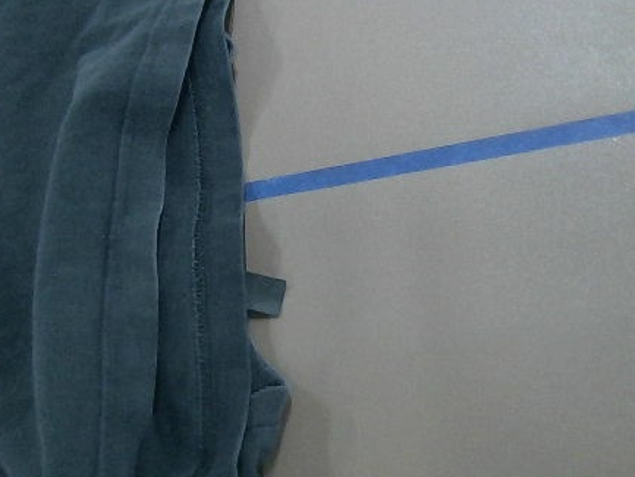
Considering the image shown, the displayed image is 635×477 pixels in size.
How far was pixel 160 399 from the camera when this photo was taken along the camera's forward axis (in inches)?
10.98

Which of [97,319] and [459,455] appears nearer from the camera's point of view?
[459,455]

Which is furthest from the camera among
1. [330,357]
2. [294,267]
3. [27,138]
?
[27,138]

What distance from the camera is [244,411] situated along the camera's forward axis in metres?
0.261

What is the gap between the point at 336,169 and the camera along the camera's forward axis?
305 mm

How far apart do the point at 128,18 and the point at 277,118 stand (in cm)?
10.9

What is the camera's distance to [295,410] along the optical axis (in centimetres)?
27.2

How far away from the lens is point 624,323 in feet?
0.795

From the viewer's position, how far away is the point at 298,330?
0.284 metres

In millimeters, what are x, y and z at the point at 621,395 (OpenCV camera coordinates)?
(108, 56, 234)

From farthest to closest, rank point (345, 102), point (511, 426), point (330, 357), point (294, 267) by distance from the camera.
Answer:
point (345, 102) > point (294, 267) > point (330, 357) > point (511, 426)

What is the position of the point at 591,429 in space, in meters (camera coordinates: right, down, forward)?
(0.097, 0.068, 0.233)

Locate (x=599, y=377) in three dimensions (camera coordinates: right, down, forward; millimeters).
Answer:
(102, 50, 239)

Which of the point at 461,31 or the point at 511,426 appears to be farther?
the point at 461,31

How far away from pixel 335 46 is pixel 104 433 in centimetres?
20.2

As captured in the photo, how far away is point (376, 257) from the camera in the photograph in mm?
284

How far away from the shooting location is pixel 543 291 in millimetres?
256

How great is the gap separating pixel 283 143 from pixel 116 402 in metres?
0.136

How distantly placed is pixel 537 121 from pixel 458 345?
0.333 feet

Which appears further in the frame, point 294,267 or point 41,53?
point 41,53

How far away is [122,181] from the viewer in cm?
32.2

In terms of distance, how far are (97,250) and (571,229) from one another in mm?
200

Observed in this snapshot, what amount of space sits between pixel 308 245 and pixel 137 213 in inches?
3.18
